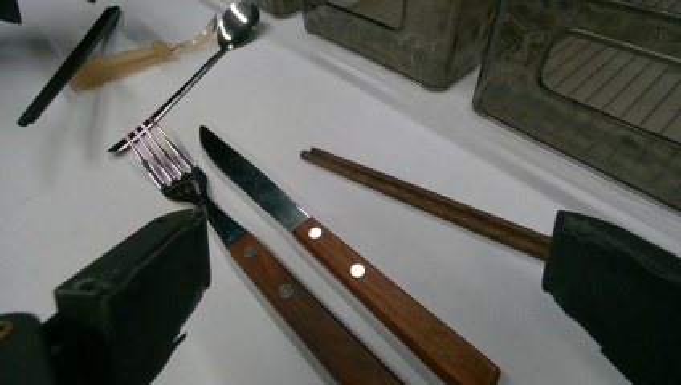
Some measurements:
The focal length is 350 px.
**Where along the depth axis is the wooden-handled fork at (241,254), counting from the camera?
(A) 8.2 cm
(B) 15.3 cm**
(B)

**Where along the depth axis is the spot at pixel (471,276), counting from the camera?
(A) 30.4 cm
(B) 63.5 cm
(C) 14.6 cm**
(C)

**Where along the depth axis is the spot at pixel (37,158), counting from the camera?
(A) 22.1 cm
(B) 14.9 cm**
(A)

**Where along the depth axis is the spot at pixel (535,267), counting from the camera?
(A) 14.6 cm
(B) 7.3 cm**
(A)

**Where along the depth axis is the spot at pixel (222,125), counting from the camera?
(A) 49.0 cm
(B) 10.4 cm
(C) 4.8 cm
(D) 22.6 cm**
(D)

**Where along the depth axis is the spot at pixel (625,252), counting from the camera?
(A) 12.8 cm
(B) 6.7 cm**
(B)

